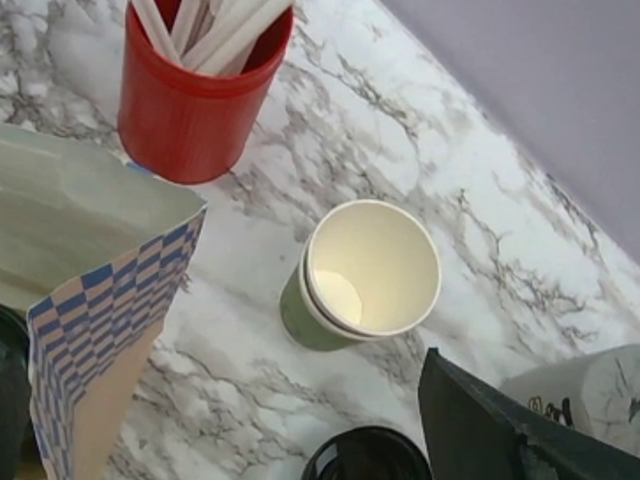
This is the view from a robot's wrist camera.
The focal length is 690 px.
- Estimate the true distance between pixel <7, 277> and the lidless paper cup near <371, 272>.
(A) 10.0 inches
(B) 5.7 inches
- A
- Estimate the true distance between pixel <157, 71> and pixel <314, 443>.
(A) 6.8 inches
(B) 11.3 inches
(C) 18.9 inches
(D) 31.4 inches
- B
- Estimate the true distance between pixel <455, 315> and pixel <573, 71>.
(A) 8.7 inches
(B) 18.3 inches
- A
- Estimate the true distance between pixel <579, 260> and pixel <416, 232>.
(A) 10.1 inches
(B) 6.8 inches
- A
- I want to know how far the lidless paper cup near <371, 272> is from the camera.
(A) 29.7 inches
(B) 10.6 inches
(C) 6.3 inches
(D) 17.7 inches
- D
